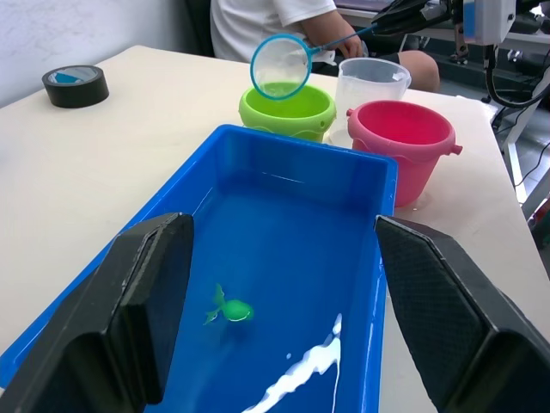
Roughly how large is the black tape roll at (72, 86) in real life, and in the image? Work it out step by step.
True size ≈ 8.8 cm
Opposite edges: (47, 93), (104, 79)
Apparent size = sqrt((104 - 47)^2 + (93 - 79)^2) = 59 px
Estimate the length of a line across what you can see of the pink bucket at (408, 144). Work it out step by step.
True size ≈ 10.1 cm
Opposite edges: (376, 101), (430, 174)
Apparent size = sqrt((430 - 376)^2 + (174 - 101)^2) = 91 px
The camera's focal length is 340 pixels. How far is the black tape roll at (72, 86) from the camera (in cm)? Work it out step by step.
Depth = focal length * true size / apparent size = 340 * 8.8 / 59 = 50.7 cm
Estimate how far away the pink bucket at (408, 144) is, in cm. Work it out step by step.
Depth = focal length * true size / apparent size = 340 * 10.1 / 91 = 37.7 cm
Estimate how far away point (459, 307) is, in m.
0.060
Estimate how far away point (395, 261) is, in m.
0.086
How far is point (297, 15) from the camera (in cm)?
85.2
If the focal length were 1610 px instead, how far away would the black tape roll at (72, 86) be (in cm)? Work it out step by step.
Depth = focal length * true size / apparent size = 1610 * 8.8 / 59 = 240.1 cm
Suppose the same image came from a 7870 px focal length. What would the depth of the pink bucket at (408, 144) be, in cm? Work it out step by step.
Depth = focal length * true size / apparent size = 7870 * 10.1 / 91 = 873.5 cm
